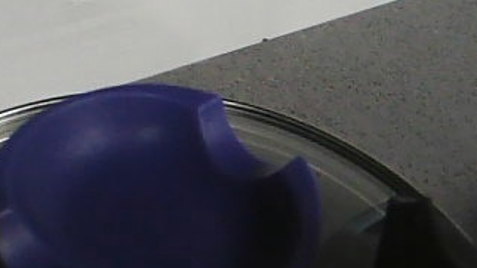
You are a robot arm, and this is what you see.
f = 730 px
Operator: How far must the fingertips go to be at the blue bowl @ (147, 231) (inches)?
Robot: ~0.6 in.
